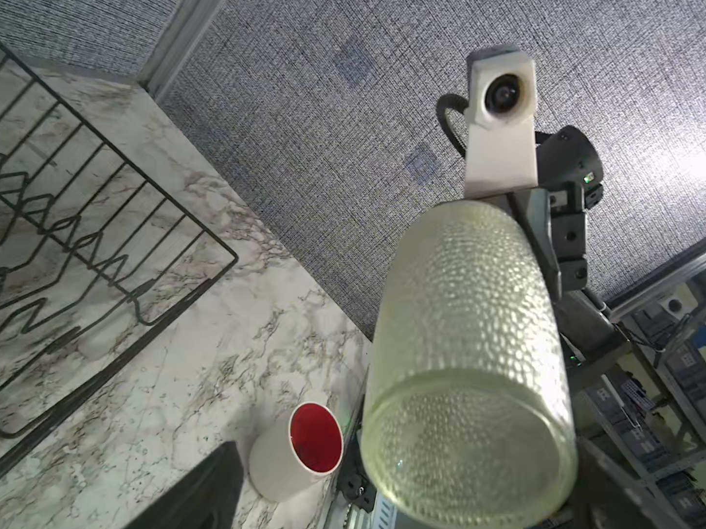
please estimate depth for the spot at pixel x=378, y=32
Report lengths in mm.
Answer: The spot at pixel x=378, y=32 appears at a camera distance of 652 millimeters.
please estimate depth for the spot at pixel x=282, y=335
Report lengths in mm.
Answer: The spot at pixel x=282, y=335 appears at a camera distance of 589 millimeters.
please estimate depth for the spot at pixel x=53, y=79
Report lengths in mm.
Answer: The spot at pixel x=53, y=79 appears at a camera distance of 579 millimeters.
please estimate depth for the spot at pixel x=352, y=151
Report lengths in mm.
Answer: The spot at pixel x=352, y=151 appears at a camera distance of 732 millimeters.
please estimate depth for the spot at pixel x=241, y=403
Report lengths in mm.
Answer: The spot at pixel x=241, y=403 appears at a camera distance of 454 millimeters.
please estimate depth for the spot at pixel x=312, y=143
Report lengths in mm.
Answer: The spot at pixel x=312, y=143 appears at a camera distance of 752 millimeters.
